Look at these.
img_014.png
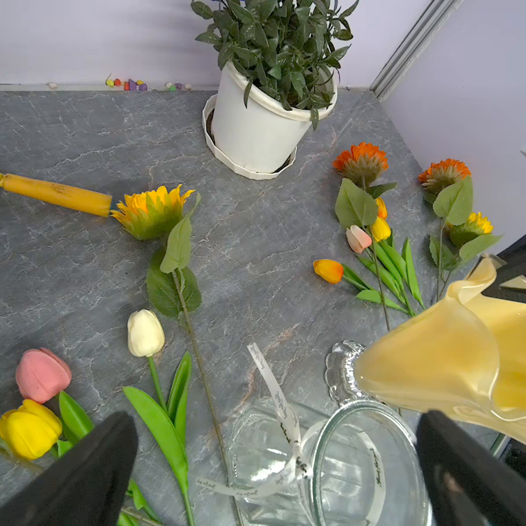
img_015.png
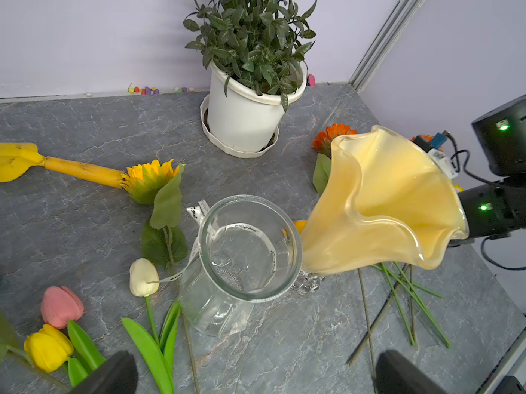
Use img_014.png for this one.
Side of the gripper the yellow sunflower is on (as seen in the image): left
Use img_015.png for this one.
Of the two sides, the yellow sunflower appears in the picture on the left.
